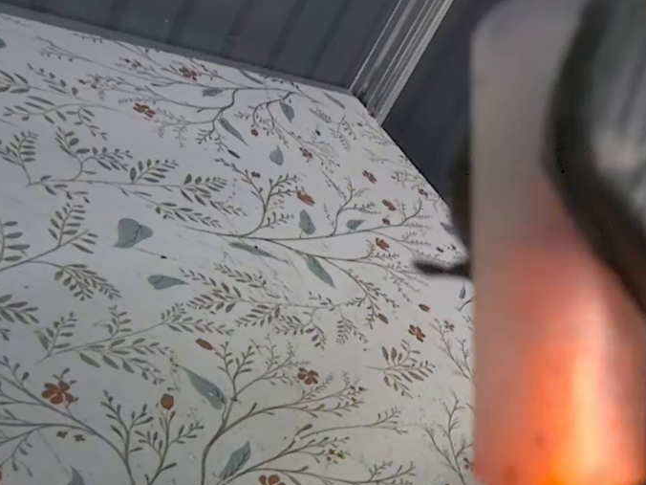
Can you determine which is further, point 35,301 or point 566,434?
point 35,301

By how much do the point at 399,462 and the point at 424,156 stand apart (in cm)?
51.2

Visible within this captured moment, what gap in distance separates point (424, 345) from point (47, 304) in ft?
0.837

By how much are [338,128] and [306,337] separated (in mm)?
325

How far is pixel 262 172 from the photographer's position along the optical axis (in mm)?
604

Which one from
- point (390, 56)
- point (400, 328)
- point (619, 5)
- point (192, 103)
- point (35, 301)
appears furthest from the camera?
point (390, 56)

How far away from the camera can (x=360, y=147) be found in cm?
74.3

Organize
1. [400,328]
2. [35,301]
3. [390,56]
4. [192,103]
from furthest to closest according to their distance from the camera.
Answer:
[390,56]
[192,103]
[400,328]
[35,301]

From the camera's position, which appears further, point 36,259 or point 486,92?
point 36,259

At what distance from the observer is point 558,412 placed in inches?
1.85

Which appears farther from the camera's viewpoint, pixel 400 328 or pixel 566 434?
pixel 400 328

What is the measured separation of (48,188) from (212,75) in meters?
0.251

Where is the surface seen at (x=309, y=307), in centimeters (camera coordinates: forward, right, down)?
(49.7, -0.7, 4.5)

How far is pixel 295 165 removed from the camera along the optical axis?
0.640 meters

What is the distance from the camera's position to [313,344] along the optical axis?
18.38 inches

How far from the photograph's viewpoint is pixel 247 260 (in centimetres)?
50.4

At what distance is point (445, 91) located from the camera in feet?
2.741

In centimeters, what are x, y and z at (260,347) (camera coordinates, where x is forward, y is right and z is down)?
(44.3, -3.6, 6.4)

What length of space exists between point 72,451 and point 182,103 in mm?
341

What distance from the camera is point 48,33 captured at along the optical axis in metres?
0.595

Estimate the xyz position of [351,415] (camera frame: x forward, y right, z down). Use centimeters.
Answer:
(43.1, 1.8, 10.6)

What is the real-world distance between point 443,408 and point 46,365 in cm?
24.7

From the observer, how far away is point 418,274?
1.989 ft
